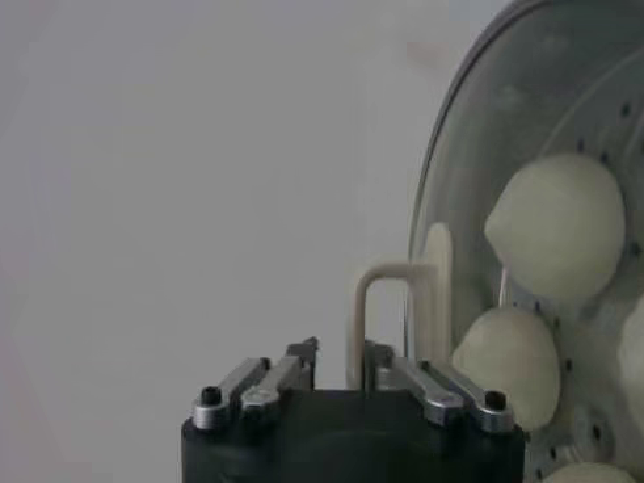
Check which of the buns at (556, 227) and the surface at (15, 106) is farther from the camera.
the surface at (15, 106)
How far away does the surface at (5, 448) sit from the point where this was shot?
approximately 52.4 centimeters
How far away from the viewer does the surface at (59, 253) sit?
approximately 55.5 centimeters
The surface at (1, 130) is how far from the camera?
approximately 55.9 centimeters
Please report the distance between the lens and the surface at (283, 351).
approximately 54.2 centimeters
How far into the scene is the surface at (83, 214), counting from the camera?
approximately 55.7 centimeters
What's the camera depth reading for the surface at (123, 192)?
approximately 55.4 centimeters
